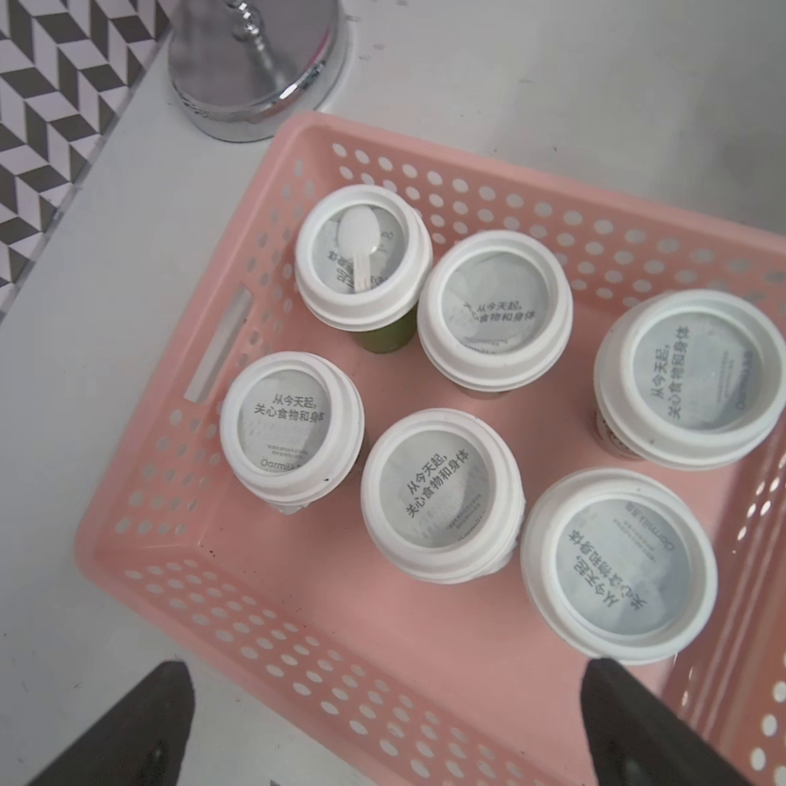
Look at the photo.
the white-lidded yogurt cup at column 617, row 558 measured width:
6.9 cm
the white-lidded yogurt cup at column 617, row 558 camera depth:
17.8 cm
